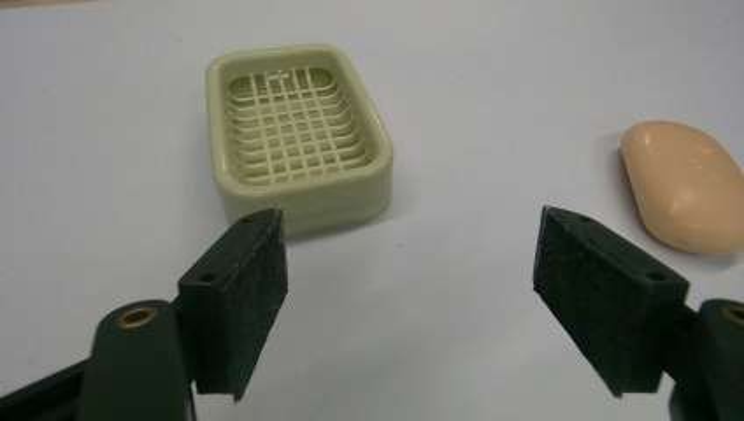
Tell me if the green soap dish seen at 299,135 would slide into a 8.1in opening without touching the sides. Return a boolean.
True
